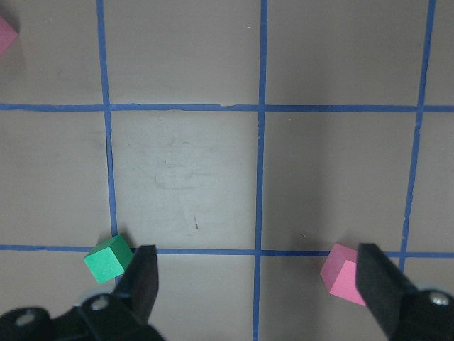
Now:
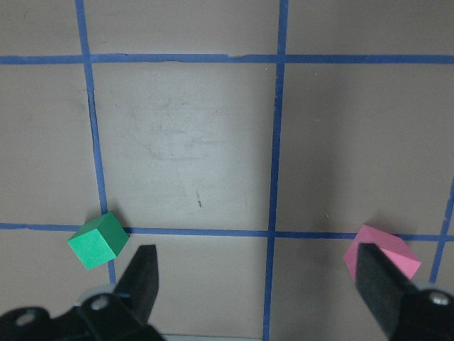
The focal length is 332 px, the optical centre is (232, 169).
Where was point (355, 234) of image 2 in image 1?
[328, 252]
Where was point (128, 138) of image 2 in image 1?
[138, 171]
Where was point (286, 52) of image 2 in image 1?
[266, 103]
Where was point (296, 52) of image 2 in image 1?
[273, 103]
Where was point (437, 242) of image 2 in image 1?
[398, 258]
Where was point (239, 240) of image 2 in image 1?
[230, 258]
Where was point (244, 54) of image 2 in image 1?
[233, 104]
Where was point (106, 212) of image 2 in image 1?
[116, 234]
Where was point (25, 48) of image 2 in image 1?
[57, 99]
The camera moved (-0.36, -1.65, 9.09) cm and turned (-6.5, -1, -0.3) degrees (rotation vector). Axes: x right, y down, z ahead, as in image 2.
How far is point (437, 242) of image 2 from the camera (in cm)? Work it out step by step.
Same point in image 1: (398, 258)
Lens distortion: small
Without the rotation = (398, 258) rotated by (6.5, 1, 0.3) degrees = (401, 220)
Shift in x = 401 − 437 = -36 px
Pixels from centre = 401 − 232 = 169 px
Depth = (focal length × move right − pixels from centre × move ahead) / shift = (332 × (-0.36) − 169 × 9.09) / (-36) = (-119.52 − 1536.21) / (-36) = -1655.73 / (-36) = 46.0 cm
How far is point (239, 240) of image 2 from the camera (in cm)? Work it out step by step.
Same point in image 1: (230, 258)
Lens distortion: small
Without the rotation = (230, 258) rotated by (6.5, 1, 0.3) degrees = (235, 219)
Shift in y = 219 − 240 = -21 px
Pixels from centre = 219 − 169 = 50 px
Depth = (focal length × move down − pixels from centre × move ahead) / shift = (332 × (-1.65) − 50 × 9.09) / (-21) = (-547.8 − 454.5) / (-21) = -1002.3 / (-21) = 47.7 cm
